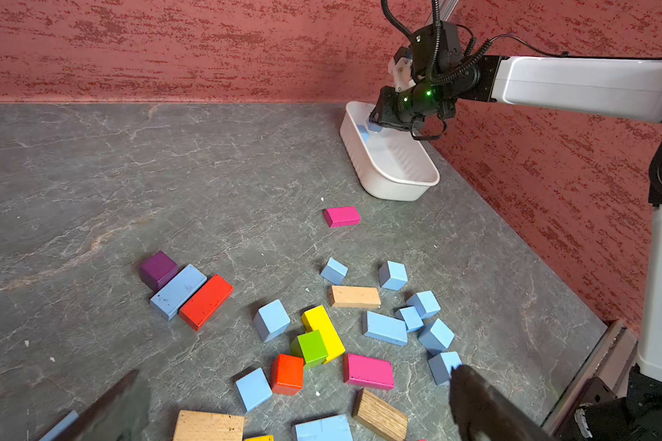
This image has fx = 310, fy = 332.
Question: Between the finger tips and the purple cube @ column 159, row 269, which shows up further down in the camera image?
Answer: the finger tips

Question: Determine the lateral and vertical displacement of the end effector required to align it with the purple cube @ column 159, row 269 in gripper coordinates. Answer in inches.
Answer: left: 6.3 inches / down: 5.0 inches

